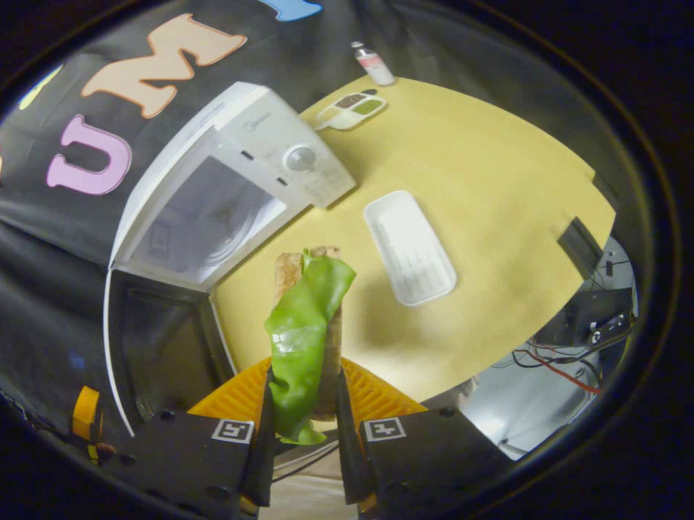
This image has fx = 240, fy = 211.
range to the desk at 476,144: 31.0 centimeters
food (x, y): 306,332
